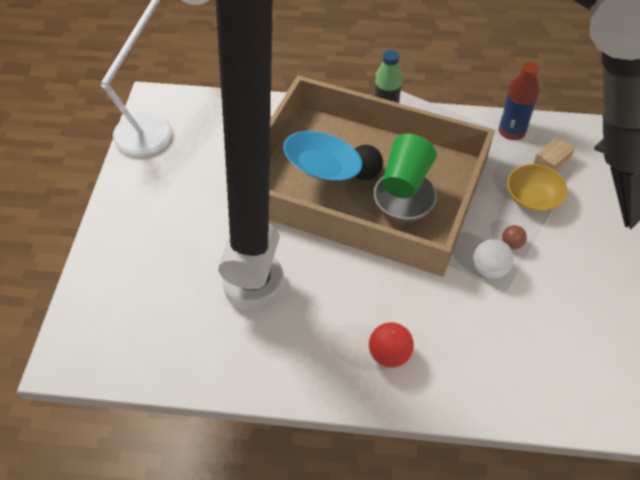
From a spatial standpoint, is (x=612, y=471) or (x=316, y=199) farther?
(x=612, y=471)

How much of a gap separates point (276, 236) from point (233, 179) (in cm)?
21.0

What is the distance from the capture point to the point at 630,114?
2.457ft

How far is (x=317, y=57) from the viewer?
2.731 meters

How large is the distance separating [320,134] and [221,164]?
205 millimetres

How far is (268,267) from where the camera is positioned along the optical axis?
1.133 m

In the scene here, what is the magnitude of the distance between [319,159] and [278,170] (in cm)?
10.8

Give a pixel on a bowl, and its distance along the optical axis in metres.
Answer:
(537, 187), 1.357 metres

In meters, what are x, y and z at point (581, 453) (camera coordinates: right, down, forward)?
(0.389, 0.318, 1.079)

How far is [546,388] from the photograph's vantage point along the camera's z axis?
44.25 inches

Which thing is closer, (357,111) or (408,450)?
(357,111)

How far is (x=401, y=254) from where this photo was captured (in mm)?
1242

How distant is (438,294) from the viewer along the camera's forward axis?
4.021 ft

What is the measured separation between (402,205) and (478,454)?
826mm

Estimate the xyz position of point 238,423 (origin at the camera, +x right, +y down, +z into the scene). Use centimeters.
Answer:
(-21.2, 47.7, 188.5)

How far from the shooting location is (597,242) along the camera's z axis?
1.287 metres

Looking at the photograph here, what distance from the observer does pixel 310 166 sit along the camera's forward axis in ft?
4.236

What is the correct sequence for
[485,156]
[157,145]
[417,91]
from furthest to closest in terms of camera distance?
1. [417,91]
2. [157,145]
3. [485,156]
